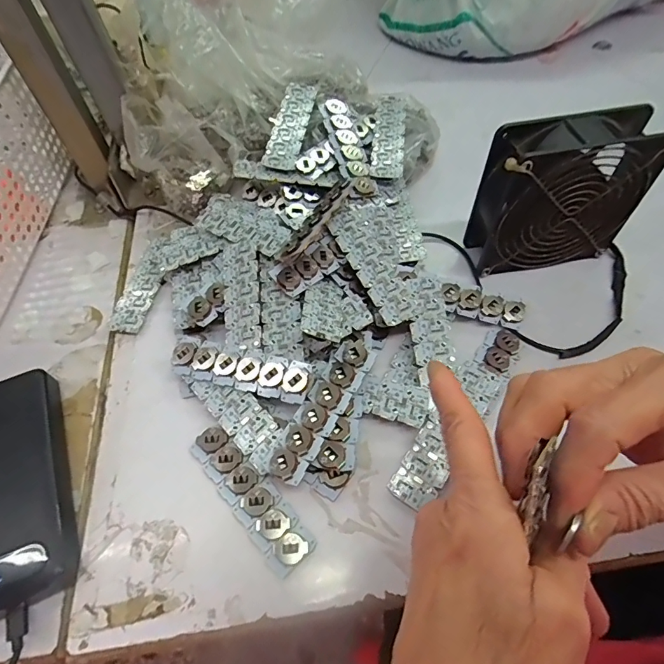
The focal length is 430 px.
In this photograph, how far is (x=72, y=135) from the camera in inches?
15.99

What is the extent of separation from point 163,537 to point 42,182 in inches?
14.64

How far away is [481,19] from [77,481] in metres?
0.66

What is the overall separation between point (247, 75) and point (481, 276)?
292 mm

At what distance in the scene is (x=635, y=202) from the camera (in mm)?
329

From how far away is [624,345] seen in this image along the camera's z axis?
33.4 cm

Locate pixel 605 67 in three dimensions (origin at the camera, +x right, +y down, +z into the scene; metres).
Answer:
(0.394, -0.381, 0.619)

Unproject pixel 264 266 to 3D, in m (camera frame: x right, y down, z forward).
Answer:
(-0.055, -0.053, 0.348)

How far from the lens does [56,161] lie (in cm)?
46.2

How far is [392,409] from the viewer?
301 millimetres

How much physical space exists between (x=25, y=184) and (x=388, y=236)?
0.34 metres

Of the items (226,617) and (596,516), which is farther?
(226,617)

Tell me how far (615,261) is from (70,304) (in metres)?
0.49

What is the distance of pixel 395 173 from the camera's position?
0.39 m

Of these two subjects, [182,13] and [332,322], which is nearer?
[332,322]

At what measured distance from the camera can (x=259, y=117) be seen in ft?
1.38

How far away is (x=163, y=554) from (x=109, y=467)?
7.3 centimetres

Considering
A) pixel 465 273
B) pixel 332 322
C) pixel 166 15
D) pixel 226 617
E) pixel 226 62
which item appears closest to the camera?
pixel 226 617

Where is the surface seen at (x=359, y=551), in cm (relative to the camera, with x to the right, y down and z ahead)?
(1.7, 13.4, 26.3)

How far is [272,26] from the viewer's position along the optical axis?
1.494ft

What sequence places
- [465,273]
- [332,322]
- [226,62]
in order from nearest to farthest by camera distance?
[332,322]
[465,273]
[226,62]

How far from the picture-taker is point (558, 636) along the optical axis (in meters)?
0.14

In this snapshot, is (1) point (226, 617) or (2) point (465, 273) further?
(2) point (465, 273)
